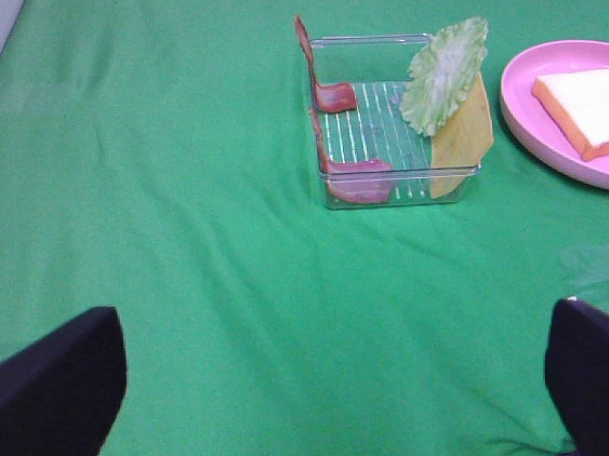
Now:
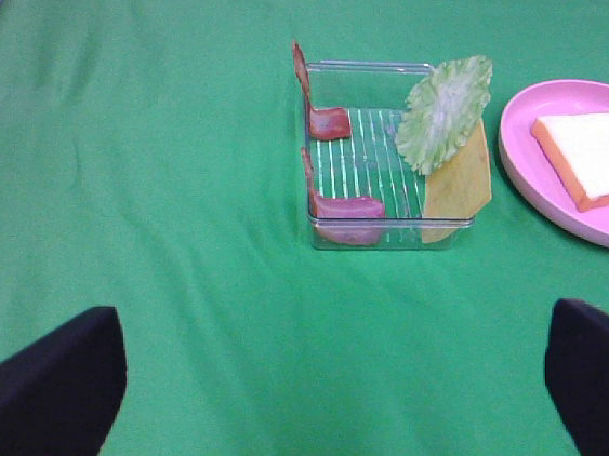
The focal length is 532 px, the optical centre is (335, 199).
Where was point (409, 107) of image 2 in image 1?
[411, 76]
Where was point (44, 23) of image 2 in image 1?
[62, 26]
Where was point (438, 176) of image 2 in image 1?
[443, 135]
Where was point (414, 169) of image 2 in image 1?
[420, 132]
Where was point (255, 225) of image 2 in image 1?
[271, 192]
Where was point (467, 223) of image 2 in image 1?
[473, 171]
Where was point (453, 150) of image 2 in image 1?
[455, 106]
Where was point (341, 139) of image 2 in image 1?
[347, 111]
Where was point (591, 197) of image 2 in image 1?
[594, 144]
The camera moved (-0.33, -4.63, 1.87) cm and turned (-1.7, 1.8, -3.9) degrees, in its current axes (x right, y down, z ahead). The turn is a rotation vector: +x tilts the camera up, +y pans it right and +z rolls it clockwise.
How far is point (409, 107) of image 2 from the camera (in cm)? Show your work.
Match in image 1: (411, 76)
Lens distortion: small
Without the rotation = (411, 76) rotated by (1.7, -1.8, 3.9) degrees = (403, 65)
Parallax in y = 65 - 107 = -42 px
Pixels from centre = 65 - 199 = -134 px
Depth = (focal length * move down - pixels from centre * move ahead) / parallax = (532 * (-4.63) - (-134) * 1.87) / (-42) = (-2463.16 - (-250.58)) / (-42) = -2212.58 / (-42) = 52.7 cm
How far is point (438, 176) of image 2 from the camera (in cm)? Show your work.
Match in image 1: (443, 135)
Lens distortion: small
Without the rotation = (443, 135) rotated by (1.7, -1.8, 3.9) degrees = (431, 126)
Parallax in y = 126 - 176 = -50 px
Pixels from centre = 126 - 199 = -73 px
Depth = (focal length * move down - pixels from centre * move ahead) / parallax = (532 * (-4.63) - (-73) * 1.87) / (-50) = (-2463.16 - (-136.51)) / (-50) = -2326.65 / (-50) = 46.5 cm
